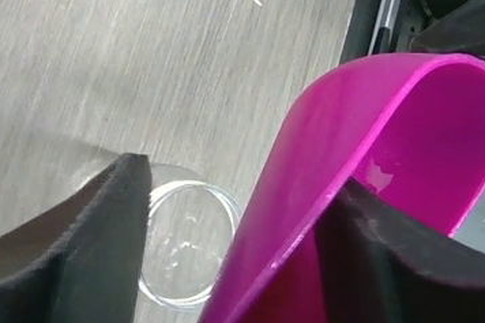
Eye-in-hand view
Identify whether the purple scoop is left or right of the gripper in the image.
Right, that's it.
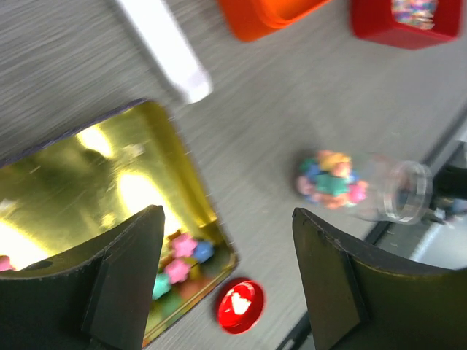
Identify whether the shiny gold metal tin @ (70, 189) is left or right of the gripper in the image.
Left, that's it.
